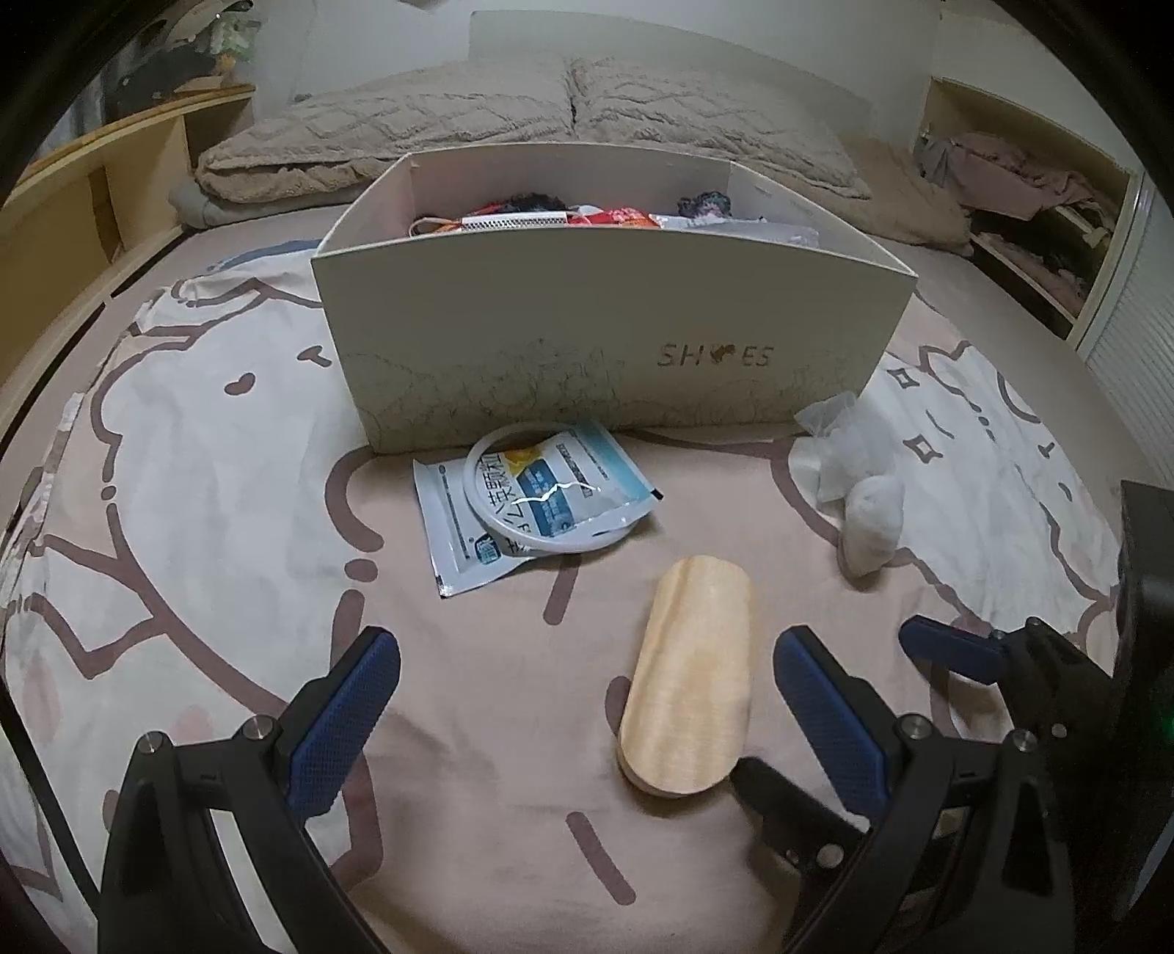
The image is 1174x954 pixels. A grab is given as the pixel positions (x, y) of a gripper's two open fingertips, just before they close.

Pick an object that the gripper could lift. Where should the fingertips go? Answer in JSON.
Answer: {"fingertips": [[604, 656], [767, 697]]}

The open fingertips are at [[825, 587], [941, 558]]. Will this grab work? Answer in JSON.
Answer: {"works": false, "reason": "slips"}

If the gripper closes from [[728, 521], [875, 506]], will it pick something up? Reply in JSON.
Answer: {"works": false, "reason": "finger_hits_object"}

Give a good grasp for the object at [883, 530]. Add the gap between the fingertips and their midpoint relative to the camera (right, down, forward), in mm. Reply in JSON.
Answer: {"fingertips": [[794, 500], [911, 487]], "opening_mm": 90, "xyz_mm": [141, -6, 198]}

